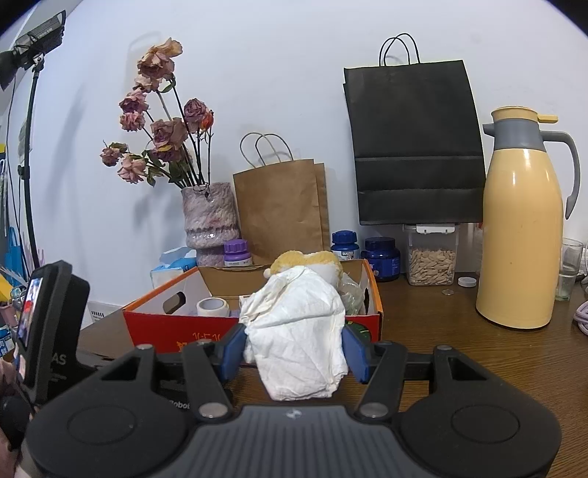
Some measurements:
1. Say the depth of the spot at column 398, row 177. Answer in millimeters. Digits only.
456
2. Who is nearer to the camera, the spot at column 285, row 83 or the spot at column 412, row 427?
spot at column 412, row 427
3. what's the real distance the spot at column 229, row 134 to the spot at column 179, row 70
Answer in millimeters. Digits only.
311
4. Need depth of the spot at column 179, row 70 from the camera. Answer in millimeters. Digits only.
624
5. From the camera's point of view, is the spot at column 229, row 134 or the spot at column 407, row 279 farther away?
spot at column 229, row 134
